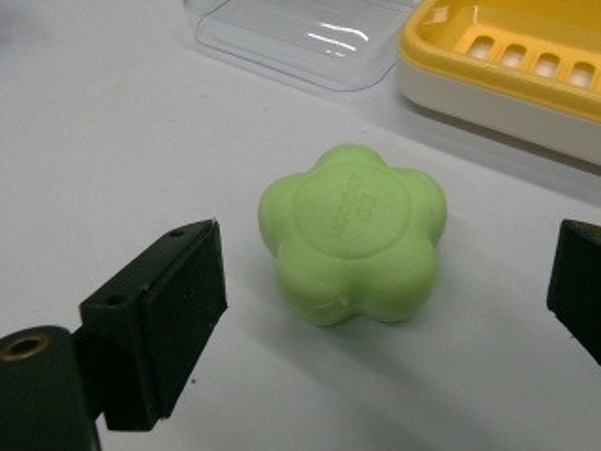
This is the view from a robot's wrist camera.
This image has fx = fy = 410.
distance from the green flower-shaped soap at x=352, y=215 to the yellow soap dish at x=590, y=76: 159 mm.
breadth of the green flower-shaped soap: 60 mm.
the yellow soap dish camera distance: 204 mm.
